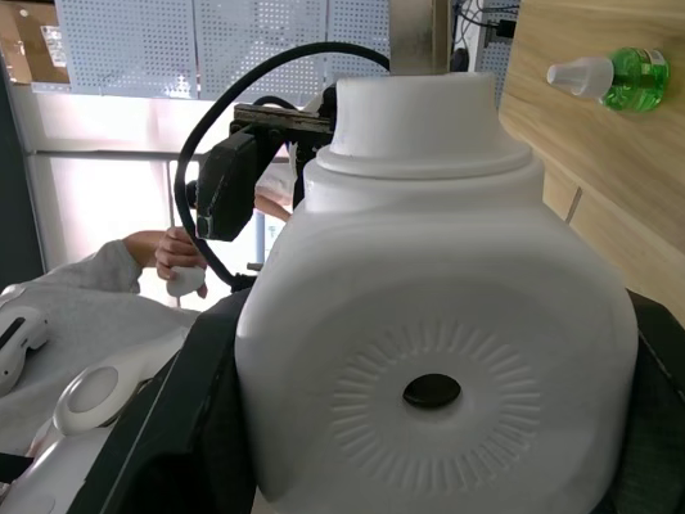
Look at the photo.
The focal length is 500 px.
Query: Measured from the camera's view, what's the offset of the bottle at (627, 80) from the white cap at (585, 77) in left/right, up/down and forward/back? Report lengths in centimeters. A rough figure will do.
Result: 3 right, 0 down, 1 back
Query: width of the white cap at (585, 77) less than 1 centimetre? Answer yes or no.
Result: No
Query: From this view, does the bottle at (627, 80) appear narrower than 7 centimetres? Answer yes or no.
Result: Yes
